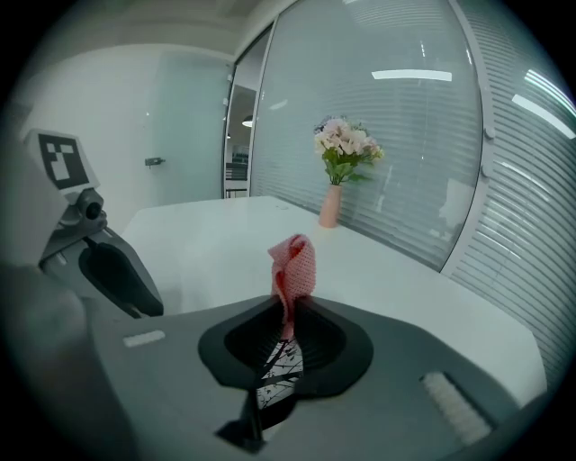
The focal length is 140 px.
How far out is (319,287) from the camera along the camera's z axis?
0.19 m

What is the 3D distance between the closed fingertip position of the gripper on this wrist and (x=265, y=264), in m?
0.12

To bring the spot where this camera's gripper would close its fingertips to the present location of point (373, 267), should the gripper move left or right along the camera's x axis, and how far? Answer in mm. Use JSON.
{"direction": "right", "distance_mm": 173}

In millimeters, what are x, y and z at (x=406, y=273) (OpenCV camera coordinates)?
(248, 97, 230)

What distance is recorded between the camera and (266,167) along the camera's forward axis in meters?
0.75

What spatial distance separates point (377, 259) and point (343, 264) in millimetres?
96

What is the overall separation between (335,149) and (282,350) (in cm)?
34.4

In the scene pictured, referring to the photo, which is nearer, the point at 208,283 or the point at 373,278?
the point at 208,283

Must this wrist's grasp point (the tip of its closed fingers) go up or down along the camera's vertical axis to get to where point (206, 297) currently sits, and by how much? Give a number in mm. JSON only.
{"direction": "down", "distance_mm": 35}

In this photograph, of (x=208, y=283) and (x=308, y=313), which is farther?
(x=208, y=283)

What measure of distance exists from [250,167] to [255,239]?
2.552 ft

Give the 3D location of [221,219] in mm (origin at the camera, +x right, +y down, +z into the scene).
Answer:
(-193, -24, 361)

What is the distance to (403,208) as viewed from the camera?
303mm

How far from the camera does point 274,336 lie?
88mm

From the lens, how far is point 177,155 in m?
1.13

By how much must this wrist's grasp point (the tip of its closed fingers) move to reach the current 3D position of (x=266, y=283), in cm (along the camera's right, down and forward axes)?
(-2.6, 2.6, 7.7)

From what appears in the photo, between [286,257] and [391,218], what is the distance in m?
0.37

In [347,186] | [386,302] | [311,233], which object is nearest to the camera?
[386,302]

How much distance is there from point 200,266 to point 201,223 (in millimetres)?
172

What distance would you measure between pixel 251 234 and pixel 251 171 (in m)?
0.74

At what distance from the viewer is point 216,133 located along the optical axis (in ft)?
4.27

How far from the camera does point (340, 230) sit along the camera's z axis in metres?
0.39

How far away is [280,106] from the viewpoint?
569mm

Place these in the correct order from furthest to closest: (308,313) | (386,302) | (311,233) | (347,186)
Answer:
(347,186) → (311,233) → (386,302) → (308,313)

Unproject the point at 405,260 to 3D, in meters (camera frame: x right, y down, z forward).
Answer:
(0.288, 0.082, 0.275)

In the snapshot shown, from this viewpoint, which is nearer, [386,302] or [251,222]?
[386,302]

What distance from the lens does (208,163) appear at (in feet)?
4.53
